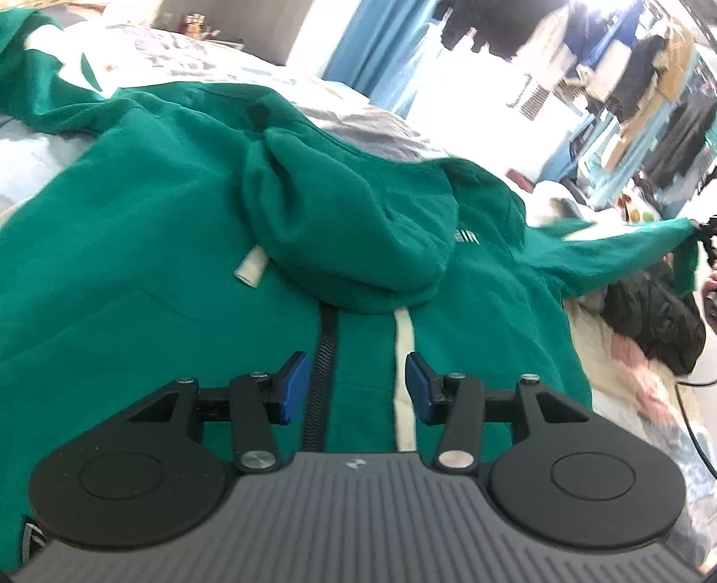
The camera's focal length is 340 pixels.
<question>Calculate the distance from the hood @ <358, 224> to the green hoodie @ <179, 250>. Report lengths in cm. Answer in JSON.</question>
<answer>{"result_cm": 11.4}</answer>
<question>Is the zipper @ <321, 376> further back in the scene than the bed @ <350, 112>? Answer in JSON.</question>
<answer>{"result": false}</answer>
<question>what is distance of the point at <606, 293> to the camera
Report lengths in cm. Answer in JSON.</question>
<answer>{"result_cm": 46.7}</answer>
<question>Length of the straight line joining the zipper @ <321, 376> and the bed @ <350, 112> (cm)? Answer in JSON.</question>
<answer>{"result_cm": 62.4}</answer>
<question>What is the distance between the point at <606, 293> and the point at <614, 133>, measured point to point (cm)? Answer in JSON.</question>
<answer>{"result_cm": 124.0}</answer>
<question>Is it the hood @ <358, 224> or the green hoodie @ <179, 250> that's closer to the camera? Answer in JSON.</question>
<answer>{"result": "green hoodie"}</answer>
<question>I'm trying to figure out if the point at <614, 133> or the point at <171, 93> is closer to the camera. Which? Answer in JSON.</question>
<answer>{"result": "point at <171, 93>"}</answer>
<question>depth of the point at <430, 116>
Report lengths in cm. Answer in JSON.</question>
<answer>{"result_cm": 195.8}</answer>
